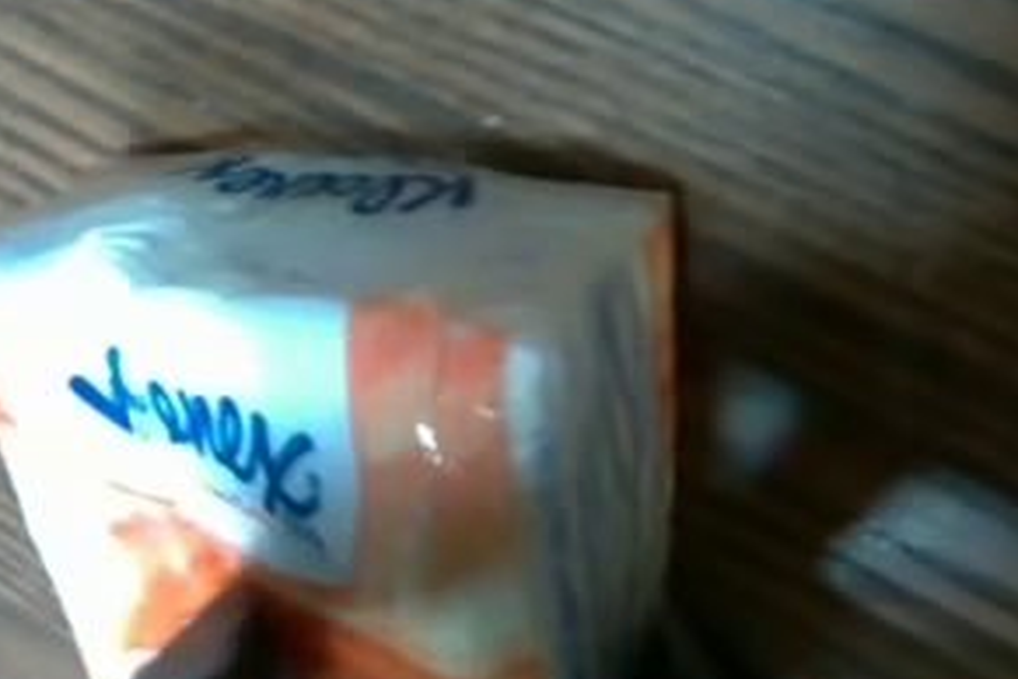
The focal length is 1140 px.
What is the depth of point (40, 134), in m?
0.10
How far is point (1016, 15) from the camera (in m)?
0.07
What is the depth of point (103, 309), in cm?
7.5
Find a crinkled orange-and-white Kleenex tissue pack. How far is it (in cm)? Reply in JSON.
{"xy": [313, 358], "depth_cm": 6.9}
